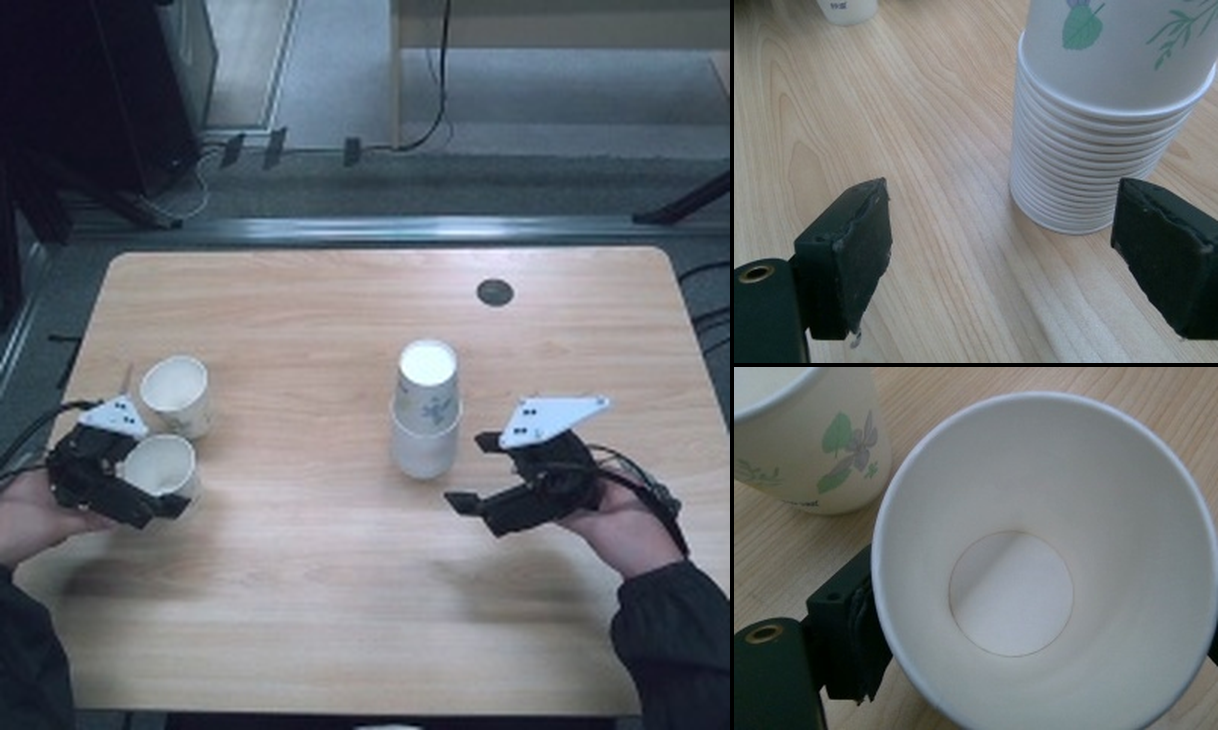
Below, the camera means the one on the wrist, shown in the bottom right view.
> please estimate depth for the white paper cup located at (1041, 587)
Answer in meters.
0.133 m
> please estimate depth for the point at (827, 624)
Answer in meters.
0.069 m
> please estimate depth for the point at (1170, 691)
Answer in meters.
0.063 m
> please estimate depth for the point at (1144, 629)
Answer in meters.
0.081 m
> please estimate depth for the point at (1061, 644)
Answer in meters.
0.115 m
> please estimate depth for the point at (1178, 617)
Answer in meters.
0.073 m
